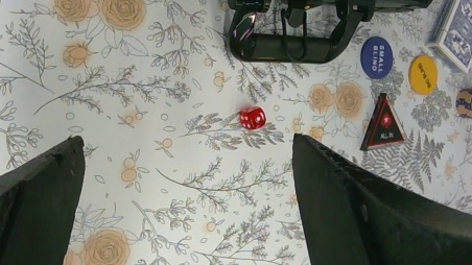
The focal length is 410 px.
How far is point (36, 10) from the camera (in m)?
0.310
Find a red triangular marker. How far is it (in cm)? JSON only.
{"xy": [384, 133], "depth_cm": 45.7}
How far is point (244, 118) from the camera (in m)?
0.377
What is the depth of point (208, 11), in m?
0.371
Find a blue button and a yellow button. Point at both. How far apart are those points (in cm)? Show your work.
Blue button: pixel (377, 59), depth ≈ 45.7 cm
Yellow button: pixel (423, 75), depth ≈ 49.1 cm
Gap across the image ≈ 7.4 cm
Depth gap = 49.1 - 45.7 = 3.4 cm
Distance = sqrt(gap across the image^2 + depth gap^2) = sqrt(7.4^2 + 3.4^2) = 8.1 cm
